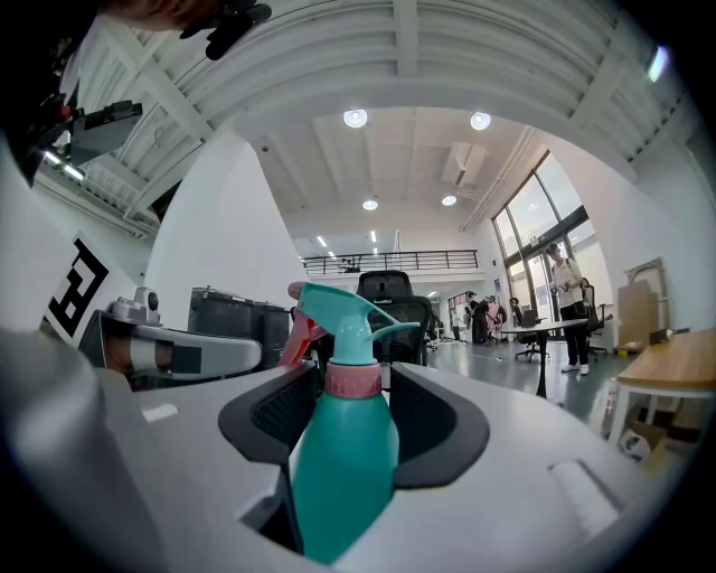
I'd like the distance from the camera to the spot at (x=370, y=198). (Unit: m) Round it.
5.45
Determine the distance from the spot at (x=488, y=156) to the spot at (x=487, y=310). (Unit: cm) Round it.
443
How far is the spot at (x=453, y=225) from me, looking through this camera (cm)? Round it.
604
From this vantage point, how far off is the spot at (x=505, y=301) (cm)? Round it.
428
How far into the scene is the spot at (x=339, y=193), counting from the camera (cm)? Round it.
581
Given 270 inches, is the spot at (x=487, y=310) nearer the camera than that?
Yep
